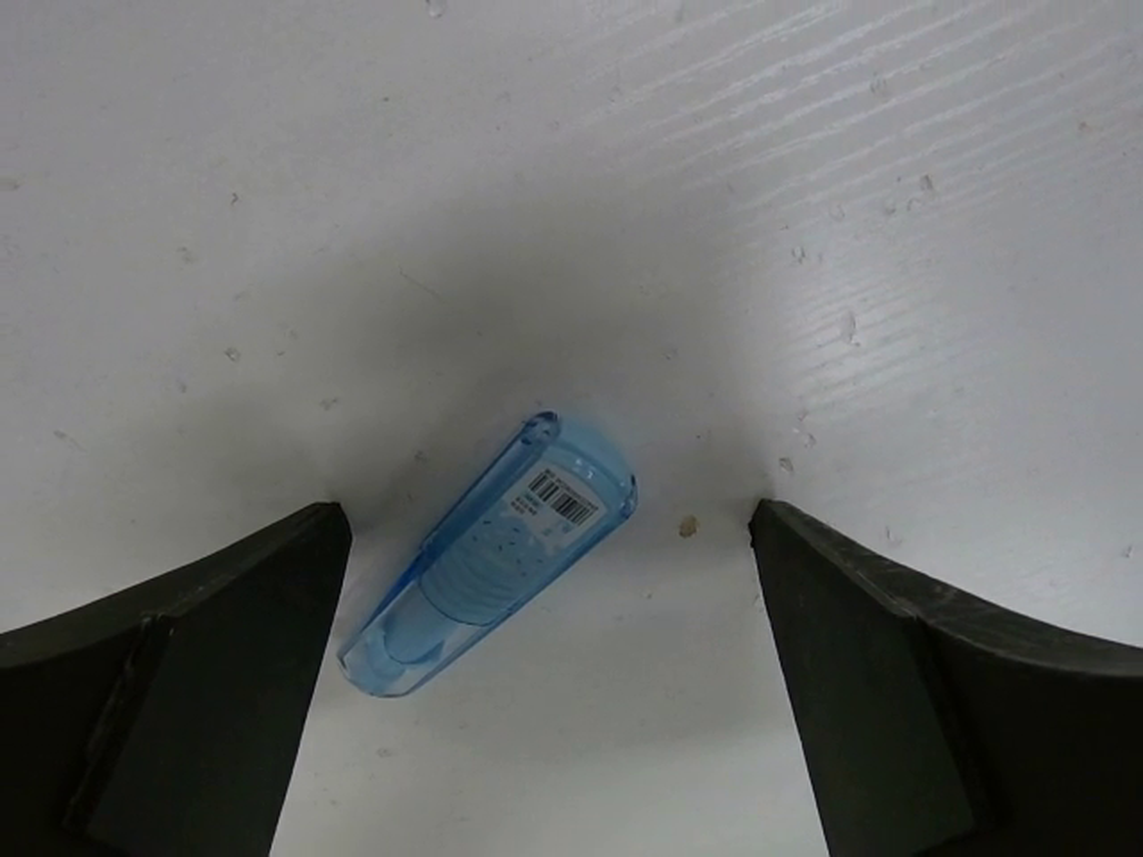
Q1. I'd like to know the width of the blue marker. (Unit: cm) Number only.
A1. 2.4

